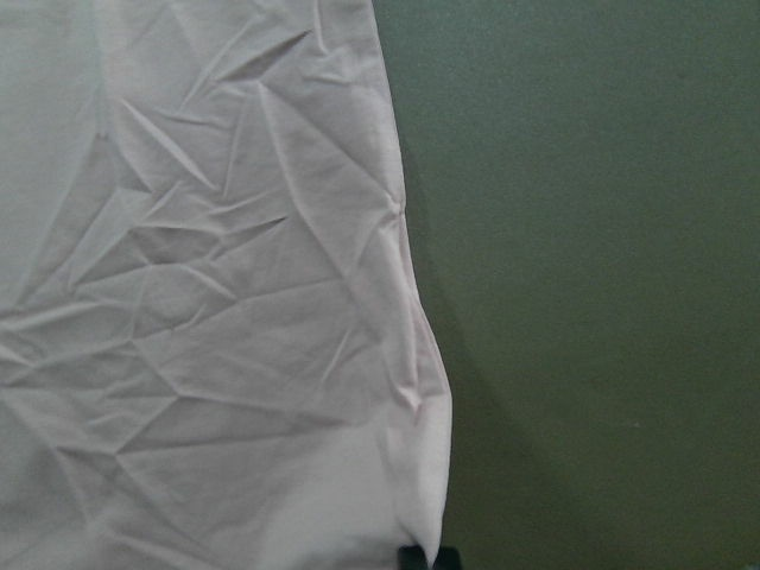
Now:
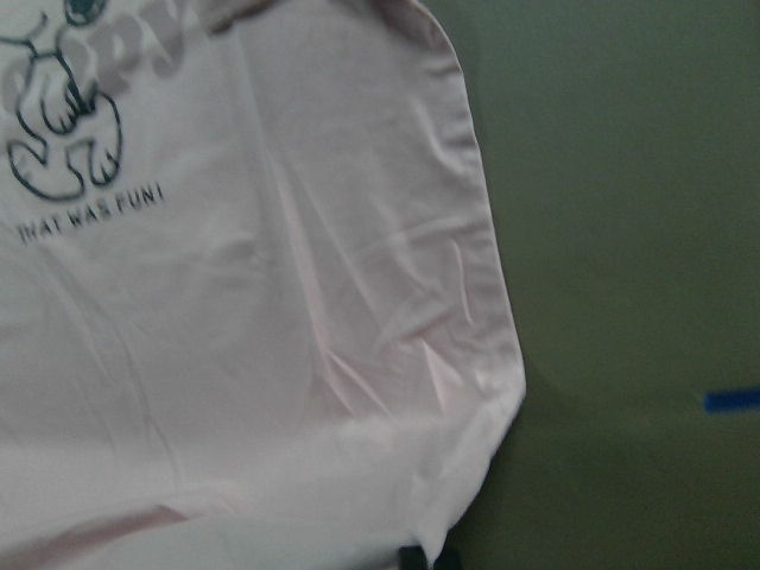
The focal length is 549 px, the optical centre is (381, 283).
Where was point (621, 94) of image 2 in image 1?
[593, 109]
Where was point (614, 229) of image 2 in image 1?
[596, 288]
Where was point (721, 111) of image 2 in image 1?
[722, 133]
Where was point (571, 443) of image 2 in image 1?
out of view
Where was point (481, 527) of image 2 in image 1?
out of view
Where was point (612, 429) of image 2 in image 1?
out of view
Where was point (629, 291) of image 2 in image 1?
[623, 377]
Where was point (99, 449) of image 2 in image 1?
out of view
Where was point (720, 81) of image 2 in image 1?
[717, 96]
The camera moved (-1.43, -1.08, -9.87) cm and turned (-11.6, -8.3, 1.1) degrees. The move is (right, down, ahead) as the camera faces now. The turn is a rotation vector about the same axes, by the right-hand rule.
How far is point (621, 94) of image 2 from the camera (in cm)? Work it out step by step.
Same point in image 1: (593, 109)
Lens distortion: small
Corrected for the turn = (593, 109) rotated by (11.6, 8.3, -1.1) degrees = (712, -49)
Disparity in y = -49 − 94 = -143 px
Pixels from centre = -49 − 283 = -332 px
Depth = (focal length × move down − pixels from centre × move ahead) ÷ disparity = (549 × (-1.08) − (-332) × (-9.87)) ÷ (-143) = (-592.92 − 3276.84) ÷ (-143) = -3869.76 ÷ (-143) = 27.1 cm
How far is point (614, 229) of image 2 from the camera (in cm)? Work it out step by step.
Same point in image 1: (596, 288)
Lens distortion: small
Corrected for the turn = (596, 288) rotated by (11.6, 8.3, -1.1) degrees = (699, 166)
Disparity in x = 699 − 614 = 85 px
Pixels from centre = 699 − 381 = 318 px
Depth = (focal length × move right − pixels from centre × move ahead) ÷ disparity = (549 × (-1.43) − 318 × (-9.87)) ÷ 85 = (-785.07 − (-3138.66)) ÷ 85 = 2353.59 ÷ 85 = 27.7 cm
